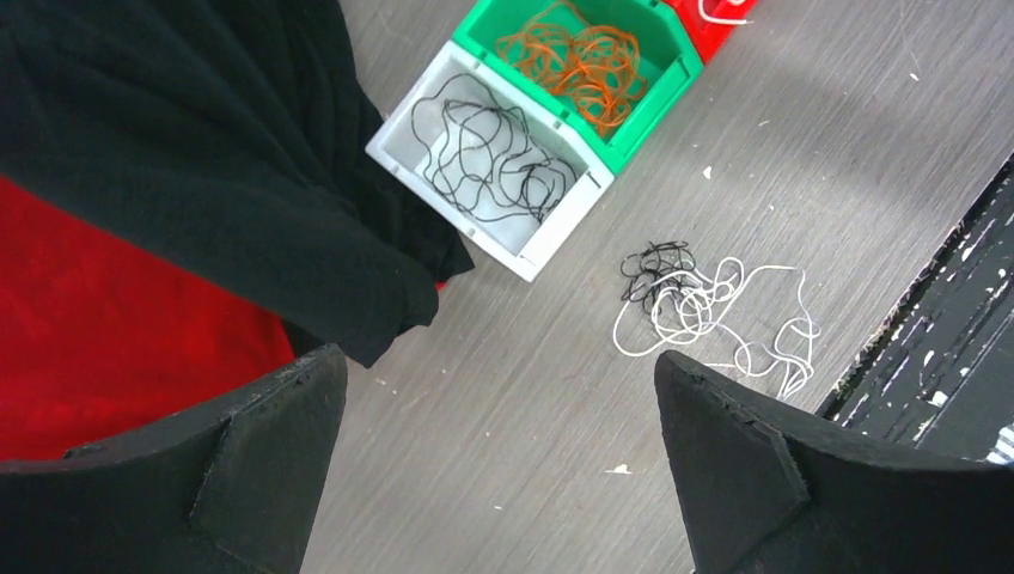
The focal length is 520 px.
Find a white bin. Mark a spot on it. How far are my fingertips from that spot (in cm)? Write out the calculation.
Where the fingertips would meet: pixel (498, 352), depth: about 14.9 cm
White bin: pixel (523, 242), depth: about 49.4 cm
Forward = object depth - fingertip depth = 49.4 - 14.9 = 34.5 cm
Right of the fingertips: about 1.8 cm
Down from the fingertips: about -6.4 cm
Distance = sqrt(forward^2 + right^2 + down^2) = sqrt(34.5^2 + 1.8^2 + (-6.4)^2) = 35.1 cm
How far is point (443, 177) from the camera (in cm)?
49.8
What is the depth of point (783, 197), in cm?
45.3
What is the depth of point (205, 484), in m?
0.079
